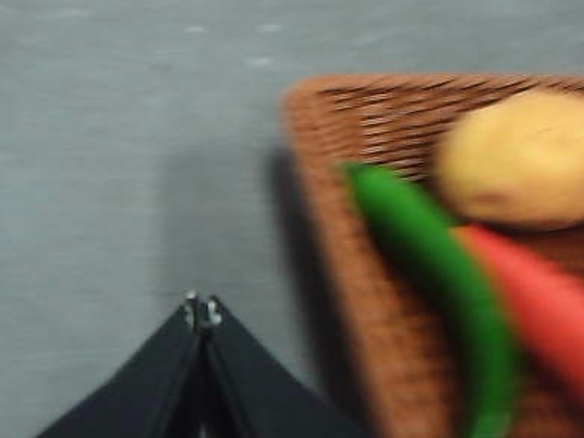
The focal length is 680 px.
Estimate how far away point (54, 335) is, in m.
0.280
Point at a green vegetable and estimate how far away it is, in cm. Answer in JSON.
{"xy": [444, 286], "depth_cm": 26.6}
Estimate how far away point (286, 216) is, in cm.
35.5
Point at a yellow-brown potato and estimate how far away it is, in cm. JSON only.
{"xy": [542, 159], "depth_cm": 29.5}
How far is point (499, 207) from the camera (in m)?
0.308
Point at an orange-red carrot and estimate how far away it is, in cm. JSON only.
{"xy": [581, 331], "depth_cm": 24.3}
